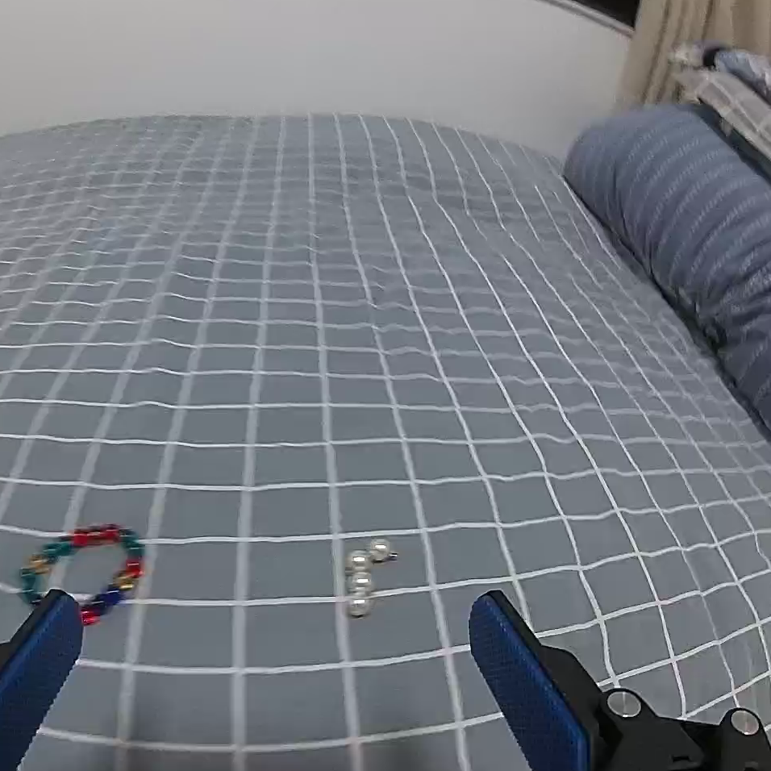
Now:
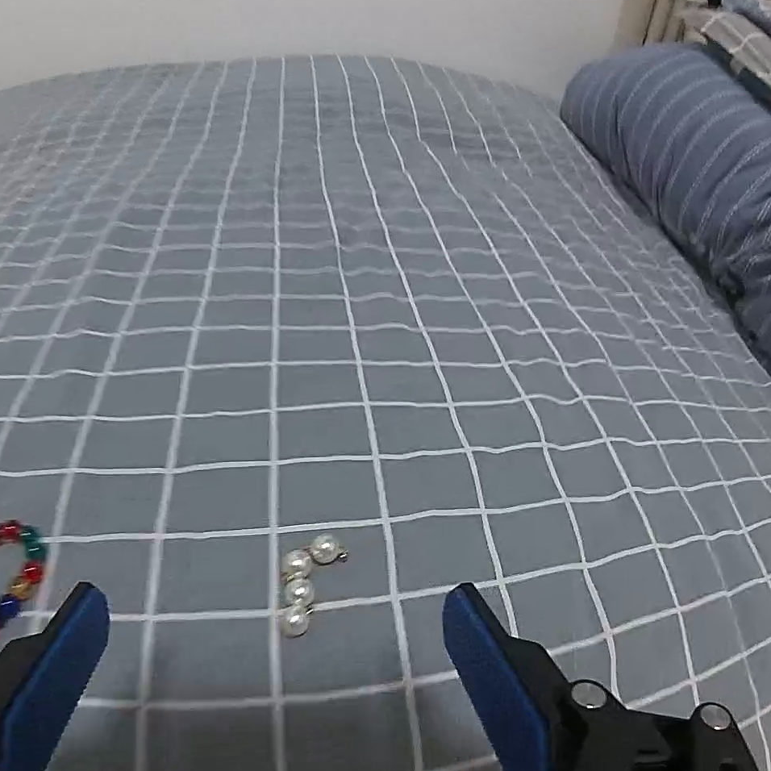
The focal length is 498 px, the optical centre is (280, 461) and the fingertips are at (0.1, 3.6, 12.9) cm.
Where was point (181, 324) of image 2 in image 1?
[243, 368]
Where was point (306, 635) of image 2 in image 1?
[367, 615]
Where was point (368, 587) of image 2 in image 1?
[413, 580]
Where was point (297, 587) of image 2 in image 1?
[359, 578]
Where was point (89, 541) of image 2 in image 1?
[183, 543]
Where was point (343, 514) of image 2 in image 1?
[391, 525]
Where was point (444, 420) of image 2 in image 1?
[466, 454]
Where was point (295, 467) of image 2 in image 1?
[350, 488]
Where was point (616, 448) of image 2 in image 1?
[606, 478]
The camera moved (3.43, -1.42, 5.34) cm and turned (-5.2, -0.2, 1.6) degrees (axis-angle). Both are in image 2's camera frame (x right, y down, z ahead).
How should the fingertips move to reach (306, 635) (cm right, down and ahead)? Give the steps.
Match in image 1: (367, 615)
Lens distortion: small
Corrected for the turn = (367, 615) rotated by (5.2, 0.2, -1.6) degrees = (370, 564)
Parallax in y = 564 - 635 = -71 px
Pixels from centre = 564 - 461 = 103 px
Depth = (focal length * move down - pixels from centre * move ahead) / parallax = (498 * (-1.42) - 103 * 5.34) / (-71) = (-707.16 - 550.02) / (-71) = -1257.18 / (-71) = 17.7 cm
Right of the camera ~ 0.9 cm
Down from the camera ~ 6.5 cm
Offset = (right, down, depth) - fingertips = (0.9, 6.5, 17.7) - (0.1, 3.6, 12.9) = (0.8, 2.9, 4.8) cm
Between the fingers? no
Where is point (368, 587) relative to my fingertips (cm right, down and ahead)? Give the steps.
Match in image 1: (413, 580)
Lens distortion: small
Corrected for the turn = (413, 580) rotated by (5.2, 0.2, -1.6) degrees = (415, 530)
Parallax in y = 530 - 587 = -57 px
Pixels from centre = 530 - 461 = 69 px
Depth = (focal length * move down - pixels from centre * move ahead) / parallax = (498 * (-1.42) - 69 * 5.34) / (-57) = (-707.16 - 368.46) / (-57) = -1075.62 / (-57) = 18.9 cm
Right of the camera ~ 3.4 cm
Down from the camera ~ 5.0 cm
Offset = (right, down, depth) - fingertips = (3.4, 5.0, 18.9) - (0.1, 3.6, 12.9) = (3.3, 1.4, 6.0) cm
Between the fingers? no
